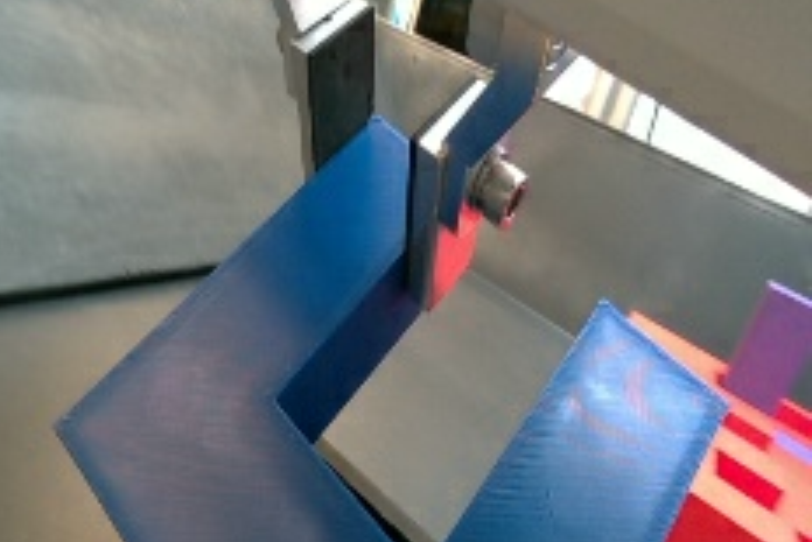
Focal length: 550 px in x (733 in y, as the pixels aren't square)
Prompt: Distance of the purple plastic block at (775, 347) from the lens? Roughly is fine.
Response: 334 mm

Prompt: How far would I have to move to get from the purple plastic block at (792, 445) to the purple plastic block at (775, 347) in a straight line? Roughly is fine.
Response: 52 mm

